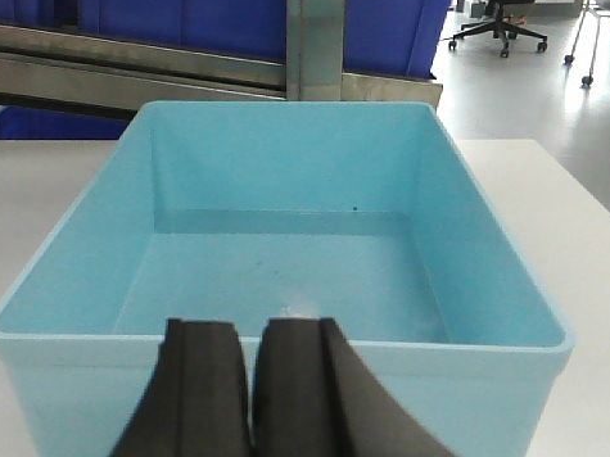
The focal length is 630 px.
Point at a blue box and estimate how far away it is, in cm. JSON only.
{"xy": [240, 212], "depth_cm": 55.5}
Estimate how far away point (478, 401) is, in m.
0.268
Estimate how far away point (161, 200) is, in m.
0.556
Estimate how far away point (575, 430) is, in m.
0.352
